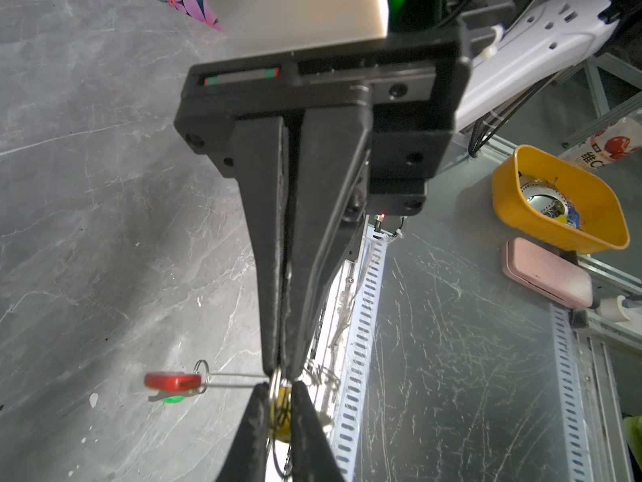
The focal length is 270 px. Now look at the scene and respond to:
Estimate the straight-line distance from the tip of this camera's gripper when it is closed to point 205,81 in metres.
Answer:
0.112

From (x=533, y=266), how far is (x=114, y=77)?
788mm

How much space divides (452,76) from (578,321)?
64.7cm

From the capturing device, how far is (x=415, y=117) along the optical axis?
10.1 centimetres

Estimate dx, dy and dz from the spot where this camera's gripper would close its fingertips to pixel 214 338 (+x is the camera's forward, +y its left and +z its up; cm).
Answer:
(24.1, 12.5, -6.6)

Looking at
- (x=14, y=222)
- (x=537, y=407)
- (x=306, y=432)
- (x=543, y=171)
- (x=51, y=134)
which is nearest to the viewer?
(x=306, y=432)

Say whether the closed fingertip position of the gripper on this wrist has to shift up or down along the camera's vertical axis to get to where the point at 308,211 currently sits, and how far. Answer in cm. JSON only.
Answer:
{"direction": "up", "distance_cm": 6.0}

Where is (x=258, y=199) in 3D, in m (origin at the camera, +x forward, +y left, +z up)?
(0.086, 0.021, 0.012)

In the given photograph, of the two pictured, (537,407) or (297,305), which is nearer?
(297,305)

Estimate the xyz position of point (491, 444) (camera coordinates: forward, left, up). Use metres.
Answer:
(0.424, -0.240, -0.272)

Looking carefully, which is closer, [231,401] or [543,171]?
[231,401]

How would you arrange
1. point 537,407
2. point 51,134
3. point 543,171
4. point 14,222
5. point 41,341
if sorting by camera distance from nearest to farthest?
point 41,341 → point 14,222 → point 51,134 → point 537,407 → point 543,171

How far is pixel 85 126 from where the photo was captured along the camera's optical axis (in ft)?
1.184

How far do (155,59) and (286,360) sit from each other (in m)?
0.577

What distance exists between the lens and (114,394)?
0.895 feet

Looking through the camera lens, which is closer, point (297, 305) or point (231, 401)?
point (297, 305)

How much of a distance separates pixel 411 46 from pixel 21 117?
53.3cm

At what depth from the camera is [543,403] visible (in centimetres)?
48.3

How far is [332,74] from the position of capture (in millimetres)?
89

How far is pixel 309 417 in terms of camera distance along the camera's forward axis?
0.074m

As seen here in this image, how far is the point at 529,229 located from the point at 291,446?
0.653 m

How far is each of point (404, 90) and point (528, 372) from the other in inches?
22.08

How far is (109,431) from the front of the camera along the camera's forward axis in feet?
0.856

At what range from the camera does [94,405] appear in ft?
0.862

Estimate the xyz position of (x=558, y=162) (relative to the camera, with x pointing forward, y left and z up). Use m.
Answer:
(0.630, -0.473, 0.149)

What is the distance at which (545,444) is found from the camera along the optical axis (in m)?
0.458

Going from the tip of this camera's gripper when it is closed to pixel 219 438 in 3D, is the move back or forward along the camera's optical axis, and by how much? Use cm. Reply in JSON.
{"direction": "forward", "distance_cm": 20.8}
